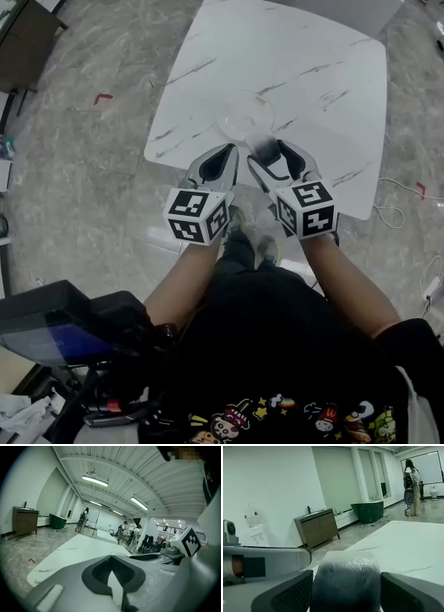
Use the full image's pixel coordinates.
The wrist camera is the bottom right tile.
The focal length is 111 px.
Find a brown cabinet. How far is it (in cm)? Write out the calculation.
Location: (317, 526)
Endpoints: (312, 513), (323, 543)
Span in the image = sqrt((323 - 312)**2 + (543 - 513)**2) = 32 px
Real span ~ 199.7 cm
Distance from the camera = focal length * real span / span in the image = 111 * 199.7 / 32 = 692.7 cm
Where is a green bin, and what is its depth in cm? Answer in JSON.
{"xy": [371, 511], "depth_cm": 901.6}
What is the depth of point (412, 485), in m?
7.83
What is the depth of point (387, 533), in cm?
189.1
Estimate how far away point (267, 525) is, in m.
6.02
